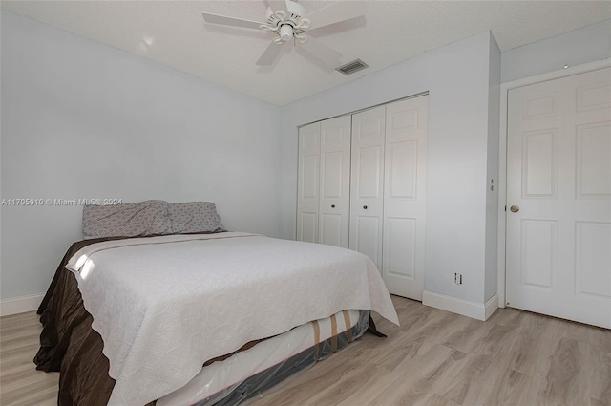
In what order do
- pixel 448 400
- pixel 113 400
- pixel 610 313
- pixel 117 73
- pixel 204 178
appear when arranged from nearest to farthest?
pixel 113 400, pixel 448 400, pixel 610 313, pixel 117 73, pixel 204 178

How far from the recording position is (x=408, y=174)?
294cm

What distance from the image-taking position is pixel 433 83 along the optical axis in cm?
272

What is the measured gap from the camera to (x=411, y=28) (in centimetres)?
239

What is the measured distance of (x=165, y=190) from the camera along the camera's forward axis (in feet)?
10.2

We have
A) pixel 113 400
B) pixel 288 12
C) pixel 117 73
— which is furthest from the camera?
pixel 117 73

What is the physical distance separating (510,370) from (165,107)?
12.1ft

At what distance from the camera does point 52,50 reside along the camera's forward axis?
2467 millimetres

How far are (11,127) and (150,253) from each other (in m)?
1.75

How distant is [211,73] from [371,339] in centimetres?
316

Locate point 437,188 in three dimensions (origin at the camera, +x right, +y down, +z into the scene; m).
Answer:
(1.26, -0.14, 2.70)

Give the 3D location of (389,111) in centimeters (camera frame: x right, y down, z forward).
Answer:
(91, -100, 309)

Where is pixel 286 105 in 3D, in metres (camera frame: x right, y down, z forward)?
(-0.28, -1.47, 4.28)

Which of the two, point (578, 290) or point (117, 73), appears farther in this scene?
point (117, 73)

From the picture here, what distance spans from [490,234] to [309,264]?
5.95ft

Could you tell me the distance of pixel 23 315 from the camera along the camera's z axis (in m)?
2.31

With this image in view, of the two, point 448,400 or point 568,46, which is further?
point 568,46

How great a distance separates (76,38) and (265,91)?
1951 mm

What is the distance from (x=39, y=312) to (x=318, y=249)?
2.37 metres

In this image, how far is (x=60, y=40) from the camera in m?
2.50

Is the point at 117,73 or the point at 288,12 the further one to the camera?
the point at 117,73

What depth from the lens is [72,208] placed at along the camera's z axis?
2.57 m

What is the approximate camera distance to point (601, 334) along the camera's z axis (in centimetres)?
208
